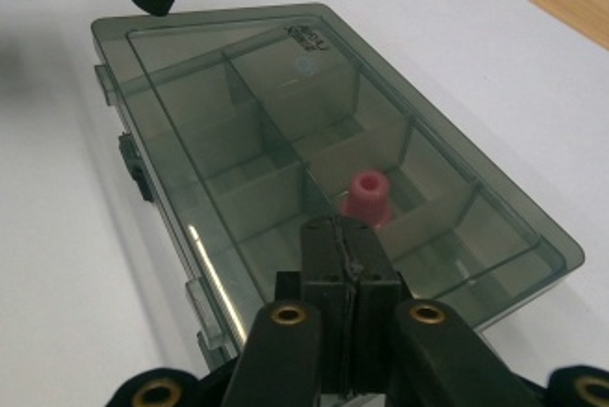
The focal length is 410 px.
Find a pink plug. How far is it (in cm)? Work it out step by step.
Location: (366, 205)
Edge pixels: (350, 188), (388, 204)
Size in pixels = sqrt((388 - 350)^2 + (204 - 188)^2) = 41 px
True size: about 1.8 cm
Distance from the camera = focal length * true size / size in pixels = 410 * 1.8 / 41 = 18.0 cm
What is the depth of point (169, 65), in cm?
21.8
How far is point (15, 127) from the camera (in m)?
0.262
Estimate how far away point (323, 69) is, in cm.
21.7
